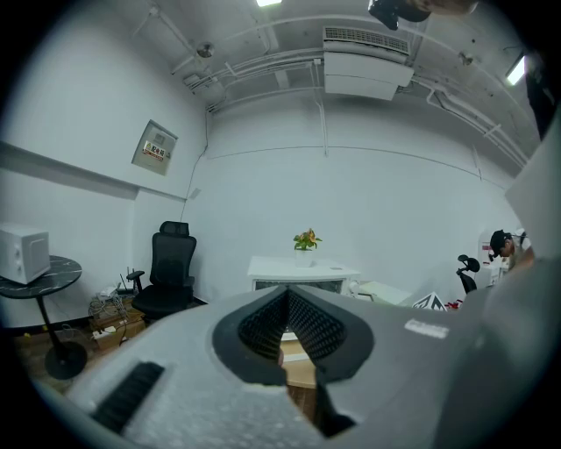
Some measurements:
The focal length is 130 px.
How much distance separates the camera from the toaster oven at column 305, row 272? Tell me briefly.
The toaster oven at column 305, row 272 sits about 0.44 m away.
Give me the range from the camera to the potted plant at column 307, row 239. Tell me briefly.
About 0.50 m.
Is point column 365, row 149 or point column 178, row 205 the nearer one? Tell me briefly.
That would be point column 365, row 149.
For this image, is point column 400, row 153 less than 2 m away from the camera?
yes
